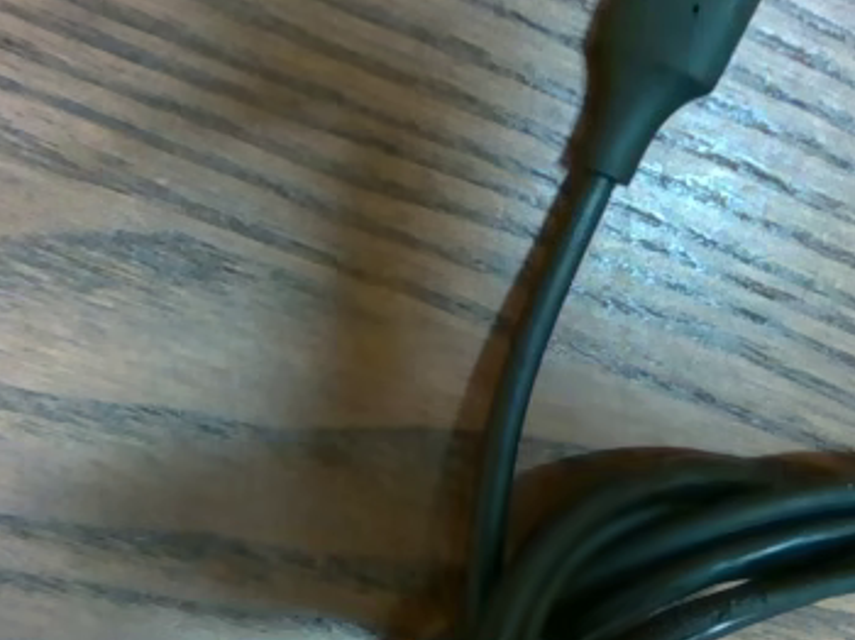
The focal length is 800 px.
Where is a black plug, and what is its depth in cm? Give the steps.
Position in the image: (675, 18)
Edge pixels: (595, 29), (712, 89)
Size in pixels = sqrt((712 - 595)**2 + (89 - 29)**2) = 131 px
True size ~ 1.5 cm
Depth = focal length * true size / size in pixels = 800 * 1.5 / 131 = 9.2 cm
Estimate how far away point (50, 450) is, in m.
0.095
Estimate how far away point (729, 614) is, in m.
0.099
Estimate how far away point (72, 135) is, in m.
0.087
